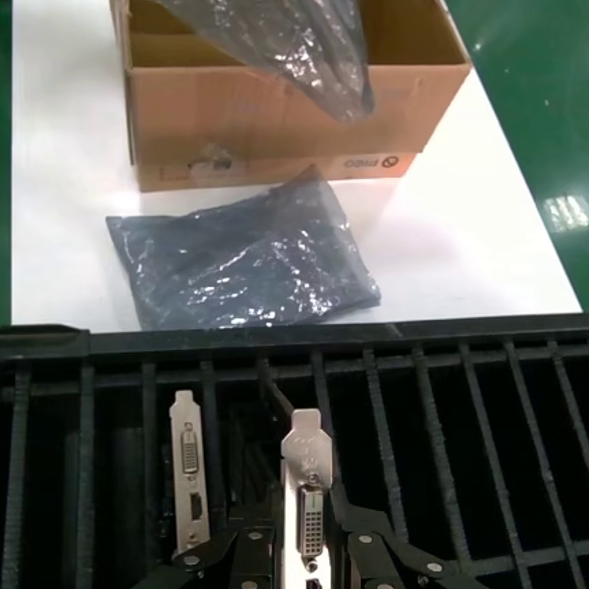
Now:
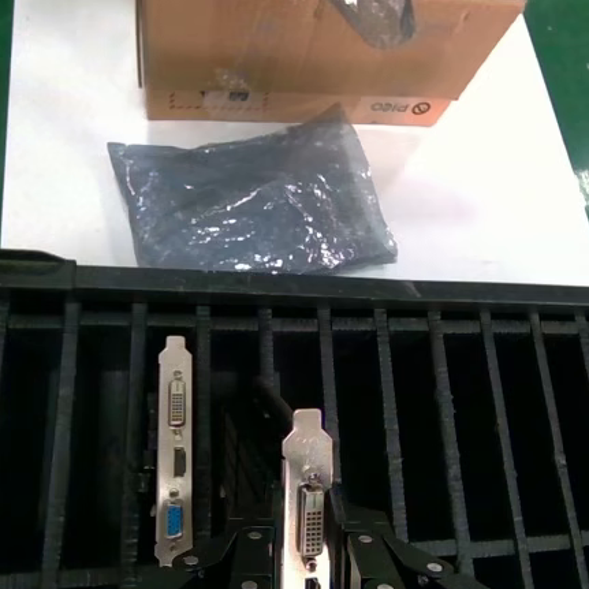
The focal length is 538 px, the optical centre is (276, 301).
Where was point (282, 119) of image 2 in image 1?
[263, 182]
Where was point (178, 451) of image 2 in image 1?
[194, 496]
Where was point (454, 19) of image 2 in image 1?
[409, 85]
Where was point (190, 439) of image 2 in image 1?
[204, 484]
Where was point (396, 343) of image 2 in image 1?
[385, 380]
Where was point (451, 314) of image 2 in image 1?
[433, 350]
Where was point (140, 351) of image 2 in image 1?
[151, 408]
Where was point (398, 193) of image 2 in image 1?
[376, 240]
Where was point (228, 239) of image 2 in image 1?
[223, 297]
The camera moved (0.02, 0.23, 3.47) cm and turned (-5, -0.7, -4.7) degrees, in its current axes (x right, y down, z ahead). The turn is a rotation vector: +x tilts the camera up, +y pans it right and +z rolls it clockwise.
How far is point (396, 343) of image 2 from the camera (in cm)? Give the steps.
Same point in image 1: (385, 380)
Lens distortion: small
Corrected for the turn = (385, 380) rotated by (5, 0.7, 4.7) degrees = (386, 342)
Disparity in x = 386 − 396 = -10 px
Pixels from centre = 386 − 276 = 110 px
Depth = (focal length × move right − pixels from centre × move ahead) ÷ disparity = (538 × 0.02 − 110 × 3.47) ÷ (-10) = (10.76 − 381.7) ÷ (-10) = -370.94 ÷ (-10) = 37.1 cm
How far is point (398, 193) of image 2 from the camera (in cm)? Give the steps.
Same point in image 1: (376, 240)
Lens distortion: small
Corrected for the turn = (376, 240) rotated by (5, 0.7, 4.7) degrees = (391, 201)
Disparity in y = 201 − 193 = 8 px, too small to triangulate
Depth ≈ 54.9 cm
